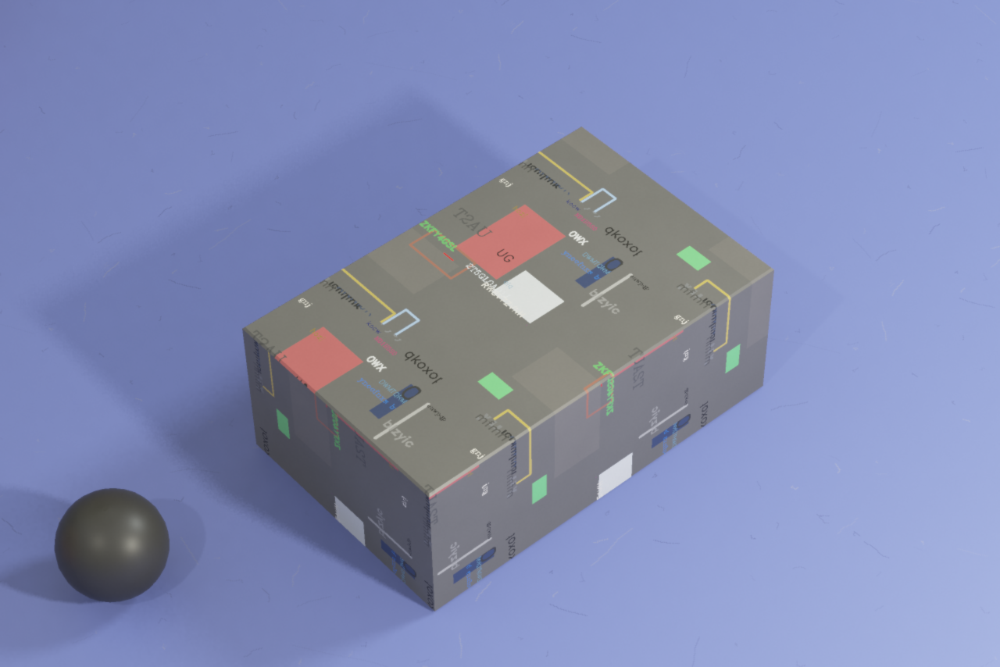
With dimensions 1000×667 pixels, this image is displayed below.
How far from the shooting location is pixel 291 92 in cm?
107.2

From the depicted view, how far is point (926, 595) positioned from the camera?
2.895 feet

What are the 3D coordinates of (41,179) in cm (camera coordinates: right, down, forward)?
(-19.0, -6.4, 103.6)

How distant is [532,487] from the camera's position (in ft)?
2.875

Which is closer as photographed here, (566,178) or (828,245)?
(566,178)

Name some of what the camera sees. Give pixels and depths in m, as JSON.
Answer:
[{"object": "box", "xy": [508, 362], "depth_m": 0.875}]

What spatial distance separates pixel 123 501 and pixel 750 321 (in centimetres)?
23.5

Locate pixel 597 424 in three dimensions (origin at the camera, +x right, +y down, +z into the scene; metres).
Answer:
(0.034, 0.032, 0.882)

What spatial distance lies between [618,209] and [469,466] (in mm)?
136

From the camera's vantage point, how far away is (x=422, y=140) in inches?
41.34

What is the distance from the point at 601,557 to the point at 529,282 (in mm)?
102

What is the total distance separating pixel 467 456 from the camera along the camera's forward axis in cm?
84.5

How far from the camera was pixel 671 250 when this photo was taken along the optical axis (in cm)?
91.2

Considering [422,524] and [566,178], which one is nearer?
[422,524]

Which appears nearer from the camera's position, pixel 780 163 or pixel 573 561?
pixel 573 561

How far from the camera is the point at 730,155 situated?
1042 millimetres

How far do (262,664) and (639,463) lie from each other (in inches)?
6.23

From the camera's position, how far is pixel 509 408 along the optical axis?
860 mm
